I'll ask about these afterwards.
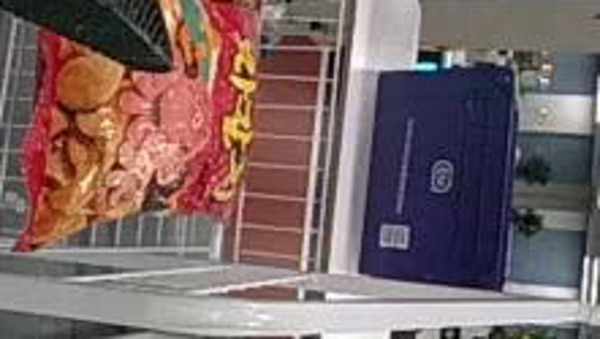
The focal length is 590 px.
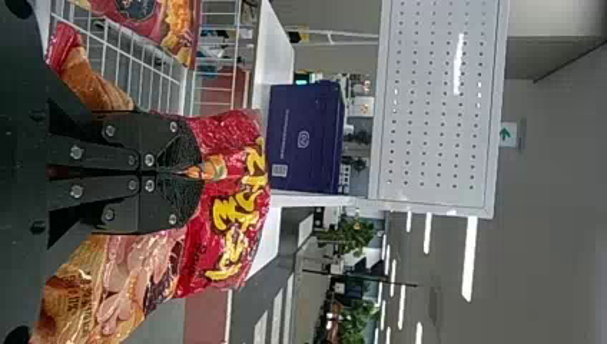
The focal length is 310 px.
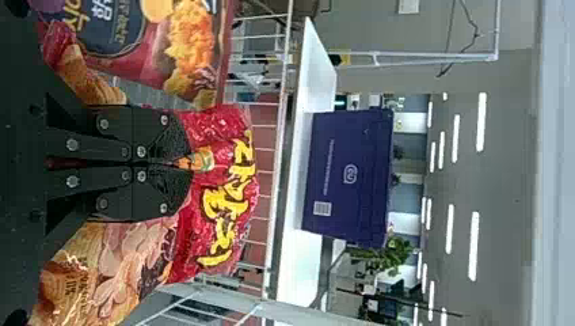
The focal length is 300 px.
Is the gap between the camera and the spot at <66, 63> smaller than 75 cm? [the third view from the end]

yes

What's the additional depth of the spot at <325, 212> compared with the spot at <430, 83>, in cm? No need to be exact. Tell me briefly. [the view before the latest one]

Close to 799 cm.

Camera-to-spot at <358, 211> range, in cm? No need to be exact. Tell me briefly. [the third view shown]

110 cm from the camera.

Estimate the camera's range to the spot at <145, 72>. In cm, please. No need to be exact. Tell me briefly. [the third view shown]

Approximately 24 cm.

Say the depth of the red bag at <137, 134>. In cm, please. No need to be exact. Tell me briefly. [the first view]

Approximately 34 cm.

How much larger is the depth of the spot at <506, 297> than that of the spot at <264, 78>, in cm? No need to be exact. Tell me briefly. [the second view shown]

I'd say 146 cm.

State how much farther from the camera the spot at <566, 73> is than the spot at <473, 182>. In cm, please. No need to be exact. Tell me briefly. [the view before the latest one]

The gap is 180 cm.

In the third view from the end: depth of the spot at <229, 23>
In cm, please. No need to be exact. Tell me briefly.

Roughly 43 cm.

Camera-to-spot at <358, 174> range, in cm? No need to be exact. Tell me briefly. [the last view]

Roughly 112 cm.

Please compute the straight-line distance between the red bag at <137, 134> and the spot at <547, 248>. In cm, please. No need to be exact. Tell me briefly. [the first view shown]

I get 770 cm.

